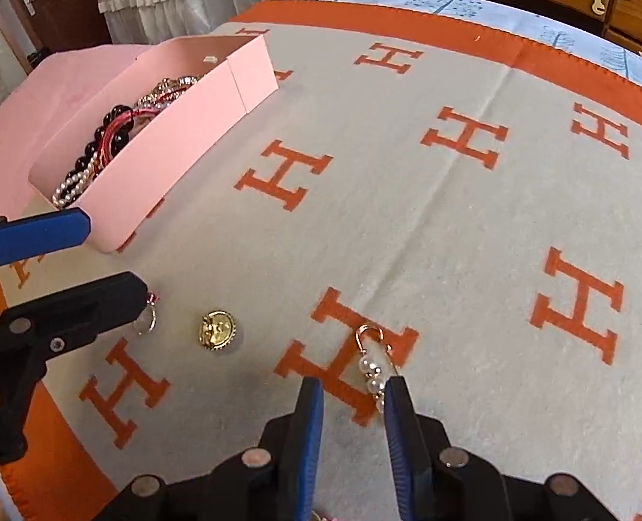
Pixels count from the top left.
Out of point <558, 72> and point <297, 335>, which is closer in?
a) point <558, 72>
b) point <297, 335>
b) point <297, 335>
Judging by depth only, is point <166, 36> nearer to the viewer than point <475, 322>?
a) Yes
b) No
b) No
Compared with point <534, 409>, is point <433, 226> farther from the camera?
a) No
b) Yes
b) Yes
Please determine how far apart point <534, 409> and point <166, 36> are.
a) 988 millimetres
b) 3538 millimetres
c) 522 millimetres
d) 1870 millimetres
d) 1870 millimetres
